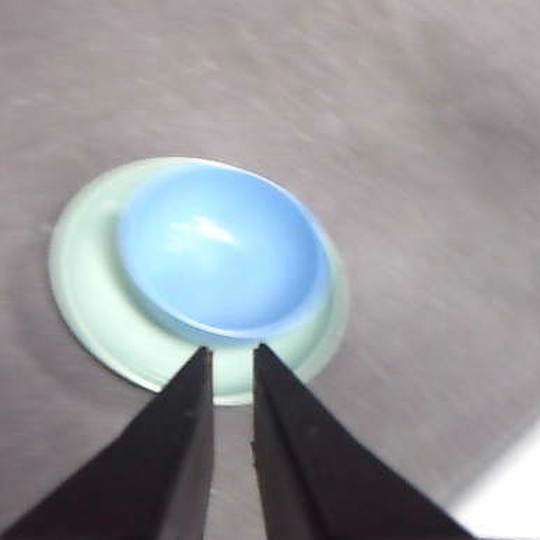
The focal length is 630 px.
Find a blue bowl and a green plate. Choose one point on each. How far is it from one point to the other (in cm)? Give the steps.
Blue bowl: at (221, 253), depth: about 46.7 cm
Green plate: at (101, 312), depth: about 41.3 cm
Gap in the image plane: about 8.5 cm
Depth gap = 46.7 - 41.3 = 5.4 cm
Distance = sqrt(gap in the image plane^2 + depth gap^2) = sqrt(8.5^2 + 5.4^2) = 10.1 cm
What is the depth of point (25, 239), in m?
0.451
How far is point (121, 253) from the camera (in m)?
0.417
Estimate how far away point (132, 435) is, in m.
0.088
